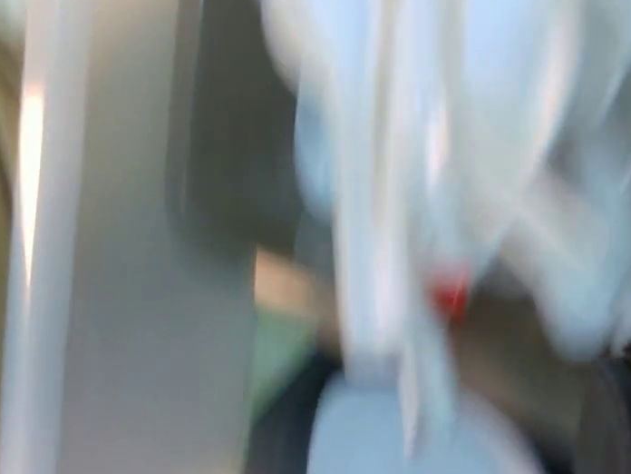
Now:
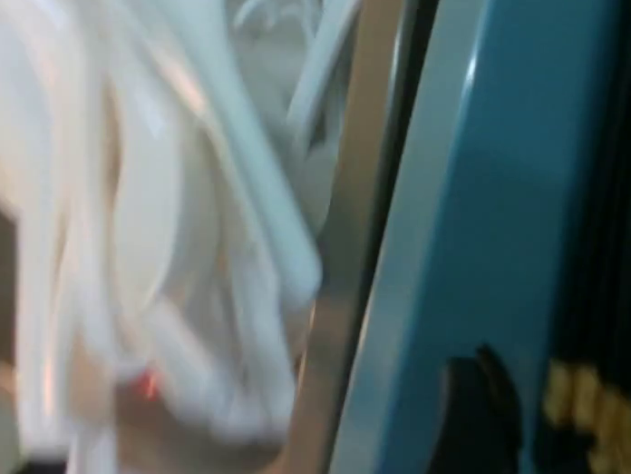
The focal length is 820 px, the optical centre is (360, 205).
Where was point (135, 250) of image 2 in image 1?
[496, 125]
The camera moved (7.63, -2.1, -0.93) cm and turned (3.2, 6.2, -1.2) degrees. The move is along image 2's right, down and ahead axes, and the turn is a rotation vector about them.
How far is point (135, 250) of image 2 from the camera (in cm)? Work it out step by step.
Match in image 1: (496, 125)
Lens distortion: small
With the camera's turn undone = (496, 125) rotated by (-3.2, -6.2, 1.2) degrees = (407, 174)
Parallax in x = 407 - 135 = 272 px
Pixels from centre = 407 - 360 = 47 px
Depth = (focal length · move right - pixels from centre · move ahead) / parallax = (820 · 7.63 - 47 · (-0.93)) / 272 = (6256.6 - (-43.71)) / 272 = 6300.31 / 272 = 23.2 cm
